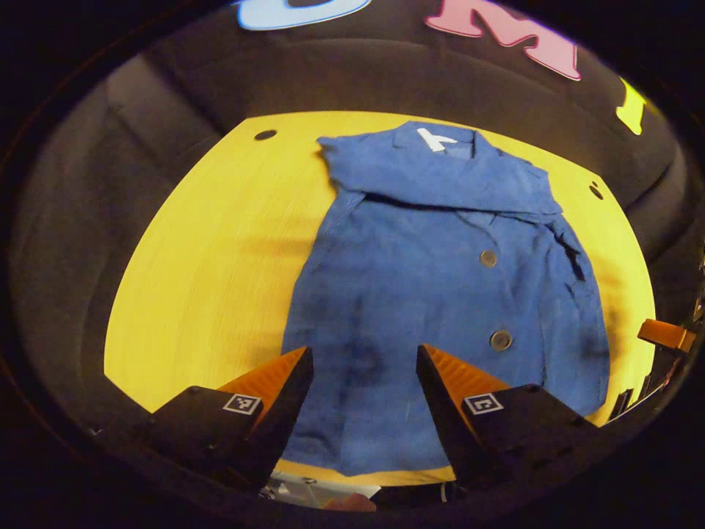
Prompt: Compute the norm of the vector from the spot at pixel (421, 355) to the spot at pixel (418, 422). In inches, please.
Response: Around 4.5 in.

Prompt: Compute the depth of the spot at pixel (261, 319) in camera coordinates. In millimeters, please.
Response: 240 mm, roughly.

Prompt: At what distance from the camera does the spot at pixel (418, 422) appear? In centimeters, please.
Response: About 16.9 cm.

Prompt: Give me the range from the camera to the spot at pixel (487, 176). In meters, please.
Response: Approximately 0.308 m.

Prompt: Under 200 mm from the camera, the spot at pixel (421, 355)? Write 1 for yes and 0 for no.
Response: 1

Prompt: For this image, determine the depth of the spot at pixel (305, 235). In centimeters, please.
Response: It's 29.0 cm away.

